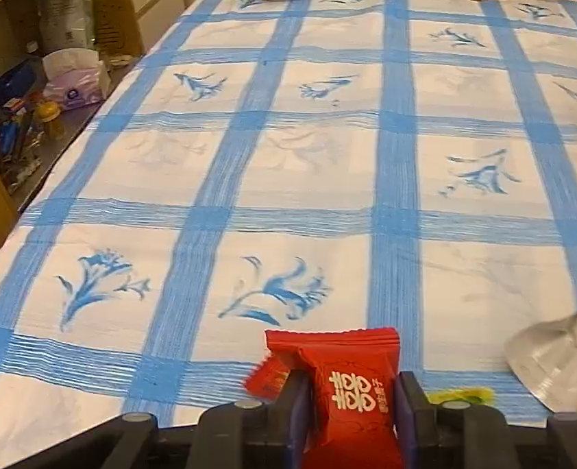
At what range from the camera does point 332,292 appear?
0.277m

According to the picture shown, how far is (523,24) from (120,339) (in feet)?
1.728

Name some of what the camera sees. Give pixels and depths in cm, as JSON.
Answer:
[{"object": "red candy", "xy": [347, 407], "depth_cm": 13.2}, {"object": "worktop", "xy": [299, 167], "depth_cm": 35.4}]

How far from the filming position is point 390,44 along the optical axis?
47.9cm

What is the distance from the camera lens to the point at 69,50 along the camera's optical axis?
1043mm

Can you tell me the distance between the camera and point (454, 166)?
341 mm

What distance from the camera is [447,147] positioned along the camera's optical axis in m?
0.356

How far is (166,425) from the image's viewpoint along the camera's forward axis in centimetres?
23.1

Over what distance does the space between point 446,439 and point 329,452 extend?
4.5cm

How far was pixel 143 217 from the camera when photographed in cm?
33.5

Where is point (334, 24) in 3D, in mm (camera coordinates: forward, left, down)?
(520, -45, -227)

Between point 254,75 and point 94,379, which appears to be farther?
point 254,75

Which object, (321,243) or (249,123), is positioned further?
(249,123)

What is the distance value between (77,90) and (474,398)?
106.9cm

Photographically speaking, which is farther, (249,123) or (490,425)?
(249,123)

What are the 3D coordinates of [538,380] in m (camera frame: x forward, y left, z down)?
(0.219, -0.120, 0.070)

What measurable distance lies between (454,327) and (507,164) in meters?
0.148

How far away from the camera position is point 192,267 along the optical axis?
0.300m
